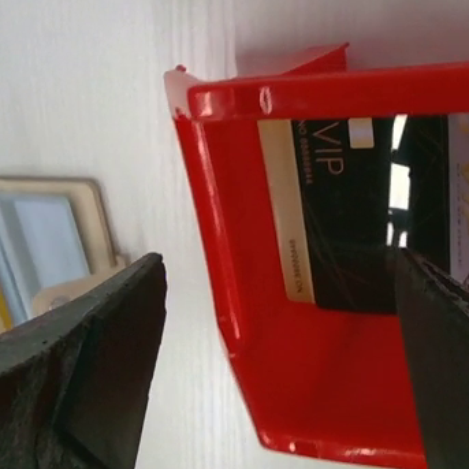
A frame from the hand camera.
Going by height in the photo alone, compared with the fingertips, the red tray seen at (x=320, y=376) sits lower.
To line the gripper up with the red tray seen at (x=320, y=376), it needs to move 0.5 in to the right.
